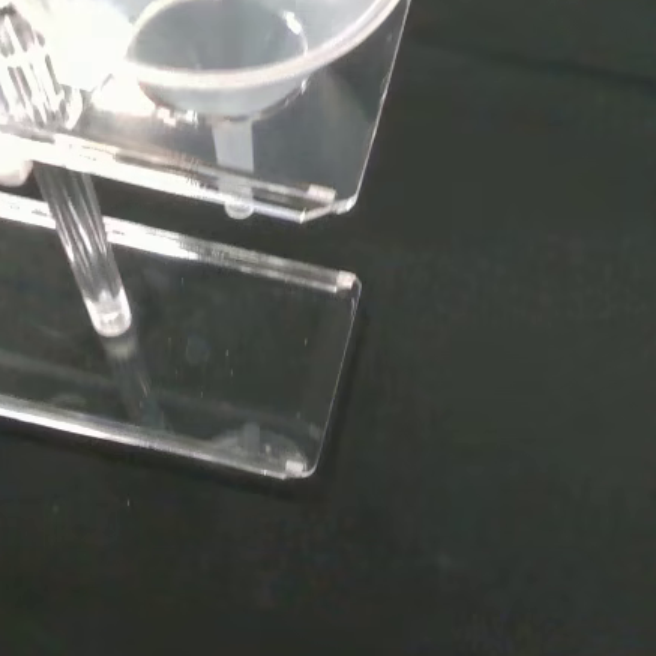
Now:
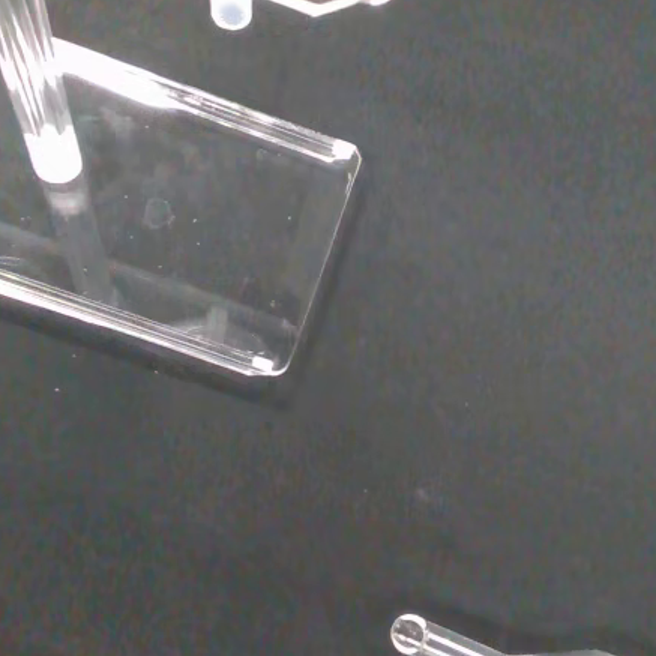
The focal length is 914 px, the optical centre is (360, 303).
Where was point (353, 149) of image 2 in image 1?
[353, 277]
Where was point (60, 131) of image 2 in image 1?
[114, 295]
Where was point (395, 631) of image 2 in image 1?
out of view
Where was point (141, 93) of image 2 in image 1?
[175, 253]
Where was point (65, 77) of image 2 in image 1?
[113, 248]
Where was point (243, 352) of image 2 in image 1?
[277, 458]
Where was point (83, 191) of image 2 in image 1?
[133, 338]
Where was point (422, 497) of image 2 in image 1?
[442, 568]
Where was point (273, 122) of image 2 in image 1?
[285, 263]
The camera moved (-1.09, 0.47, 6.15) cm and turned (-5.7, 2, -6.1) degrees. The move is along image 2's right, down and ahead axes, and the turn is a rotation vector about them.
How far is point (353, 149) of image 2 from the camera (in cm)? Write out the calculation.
Same point in image 1: (353, 277)
Lens distortion: small
Without the rotation = (353, 277) rotated by (5.7, -2, 6.1) degrees = (329, 183)
Parallax in y = 183 - 149 = 34 px
Pixels from centre = 183 - 303 = -120 px
Depth = (focal length * move down - pixels from centre * move ahead) / parallax = (914 * 0.47 - (-120) * 6.15) / 34 = (429.58 - (-738)) / 34 = 1167.58 / 34 = 34.3 cm
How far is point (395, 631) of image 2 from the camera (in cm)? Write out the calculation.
Same point in image 1: out of view, so can't triangulate
Depth by eye ~ 29.0 cm
